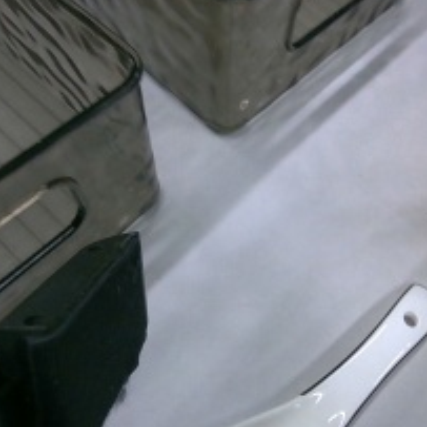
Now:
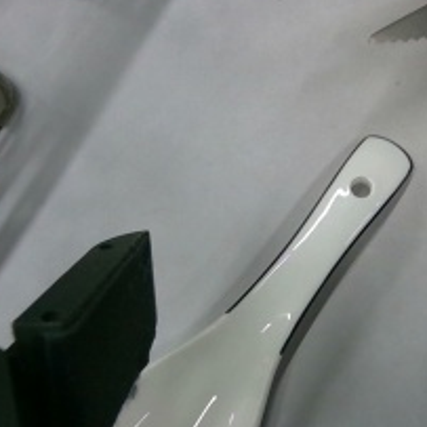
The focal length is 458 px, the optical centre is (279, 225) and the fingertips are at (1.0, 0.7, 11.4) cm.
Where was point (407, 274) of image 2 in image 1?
out of view
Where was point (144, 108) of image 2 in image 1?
[252, 226]
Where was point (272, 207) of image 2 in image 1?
[337, 321]
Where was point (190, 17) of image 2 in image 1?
[297, 172]
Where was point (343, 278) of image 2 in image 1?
[388, 388]
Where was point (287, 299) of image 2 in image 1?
[349, 395]
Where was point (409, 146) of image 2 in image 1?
out of view
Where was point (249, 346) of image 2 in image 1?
out of view
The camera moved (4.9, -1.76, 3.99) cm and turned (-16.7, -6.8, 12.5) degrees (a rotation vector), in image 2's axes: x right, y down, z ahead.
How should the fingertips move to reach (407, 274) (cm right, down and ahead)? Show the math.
In image 1: out of view, so can't triangulate
Depth ≈ 13.4 cm
Right of the camera = (x − centre x) × depth / focal length = (407 − 279) × 13.4 / 458 = 3.7 cm
Down from the camera = (y − centre y) × depth / focal length = (274 − 225) × 13.4 / 458 = 1.4 cm
From the fingertips = (right, down, depth) − fingertips = (3.7, 1.4, 13.4) − (1.0, 0.7, 11.4) = (2.7, 0.7, 2.0) cm
Between the fingers? no
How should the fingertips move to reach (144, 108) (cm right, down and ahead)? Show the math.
In image 1: (252, 226)
Lens distortion: small
With the camera's turn undone = (252, 226) rotated by (16.7, 6.8, -12.5) degrees = (292, 90)
Parallax in x = 292 − 144 = 148 px
Pixels from centre = 292 − 279 = 13 px
Depth = (focal length × move right − pixels from centre × move ahead) / parallax = (458 × 4.9 − 13 × 3.99) / 148 = (2244.2 − 51.87) / 148 = 2192.33 / 148 = 14.8 cm
Right of the camera = (x − centre x) × depth / focal length = (144 − 279) × 14.8 / 458 = -4.4 cm
Down from the camera = (y − centre y) × depth / focal length = (108 − 225) × 14.8 / 458 = -3.8 cm
From the fingertips = (right, down, depth) − fingertips = (-4.4, -3.8, 14.8) − (1.0, 0.7, 11.4) = (-5.4, -4.5, 3.4) cm
Between the fingers? no
